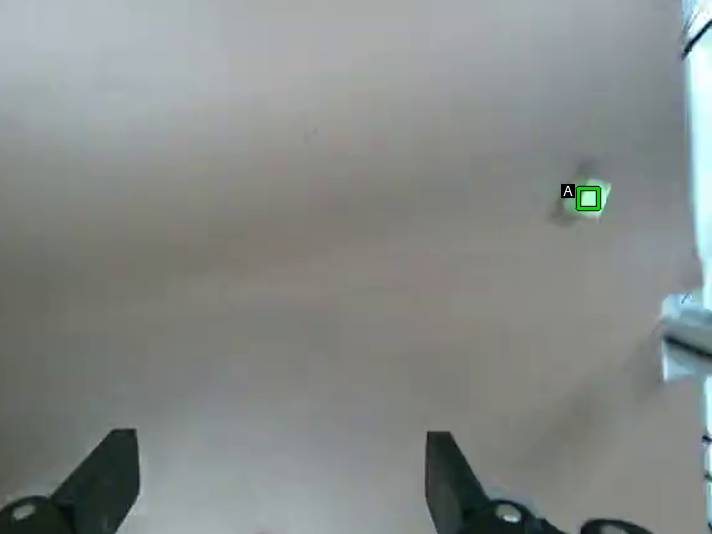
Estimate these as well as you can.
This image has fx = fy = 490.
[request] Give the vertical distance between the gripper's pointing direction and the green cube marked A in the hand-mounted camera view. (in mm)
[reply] up: 85 millimetres
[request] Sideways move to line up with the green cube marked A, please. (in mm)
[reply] right: 218 millimetres
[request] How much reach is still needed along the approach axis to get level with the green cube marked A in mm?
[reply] 236 millimetres
